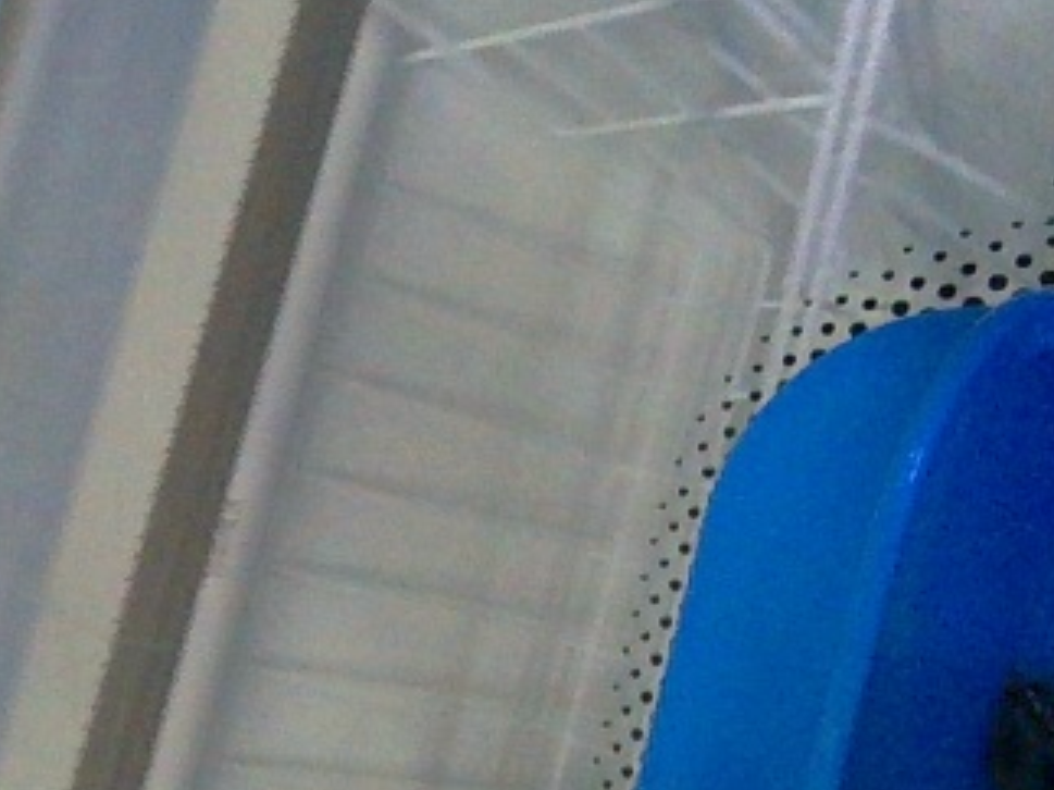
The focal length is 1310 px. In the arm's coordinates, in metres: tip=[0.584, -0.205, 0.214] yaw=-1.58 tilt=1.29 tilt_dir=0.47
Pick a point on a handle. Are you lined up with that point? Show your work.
Handle: pixel (941, 726)
Where the gripper would land if lowered vertically: (613, 759)
Gap right in the picture ≈ 0.024 m
Gap up in the picture ≈ -0.002 m
Picture right, in the arm's axes = (cos(yaw), sin(yaw)) = (cos(-1.58), sin(-1.58)) = (-0.009, -1.000)
Picture up, in the arm's axes = (-sin(yaw), cos(yaw)) = (1.000, -0.009)
Move = gap right * picture right + gap up * picture up = 0.024 * (-0.009, -1.000) + (-0.002) * (1.000, -0.009) = (-0.002, -0.024) m
Goal = tip + move = (0.584, -0.205) + (-0.002, -0.024) = (0.582, -0.229) m
Length of the move = sqrt((-0.002)^2 + (-0.024)^2) = 0.024 m
Lined up (within 0.02 m)? 0.024 >= 0.02, so no
